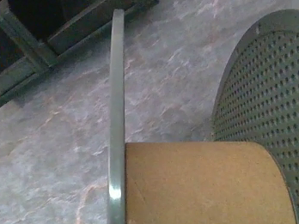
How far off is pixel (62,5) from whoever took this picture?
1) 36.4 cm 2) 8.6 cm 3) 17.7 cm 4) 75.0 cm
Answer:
1) 36.4 cm
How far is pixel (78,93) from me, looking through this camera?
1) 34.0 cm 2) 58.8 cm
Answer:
1) 34.0 cm
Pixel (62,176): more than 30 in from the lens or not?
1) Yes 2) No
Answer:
2) No
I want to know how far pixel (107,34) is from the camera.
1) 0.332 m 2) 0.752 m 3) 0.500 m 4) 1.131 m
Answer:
1) 0.332 m
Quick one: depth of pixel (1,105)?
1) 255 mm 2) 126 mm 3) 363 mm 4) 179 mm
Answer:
3) 363 mm
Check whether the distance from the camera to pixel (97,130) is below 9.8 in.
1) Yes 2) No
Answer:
2) No
